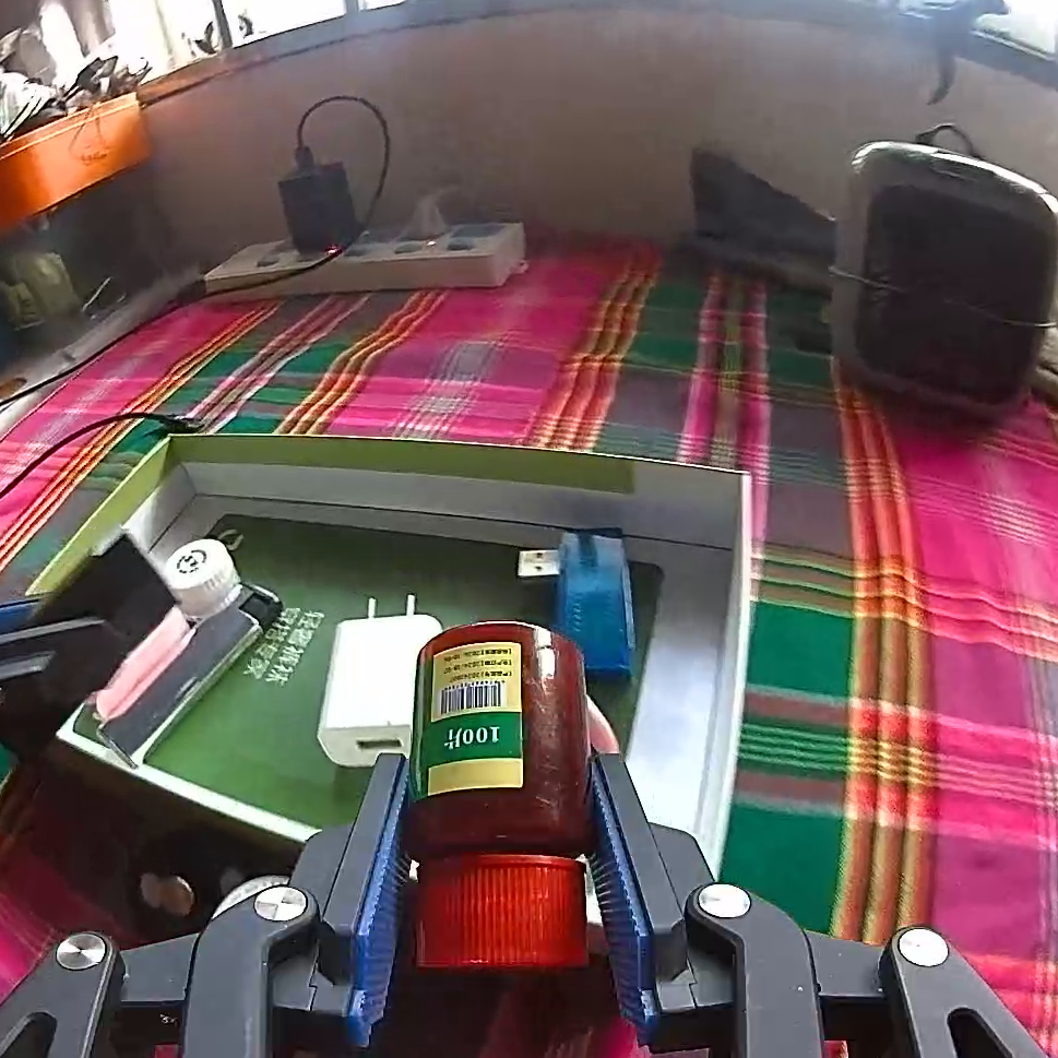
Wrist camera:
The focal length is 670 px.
How about the brown pill bottle, does it exceed 10 mm across? Answer yes or no. Answer: yes
what is distance of the brown pill bottle to the camera Answer: 95 mm
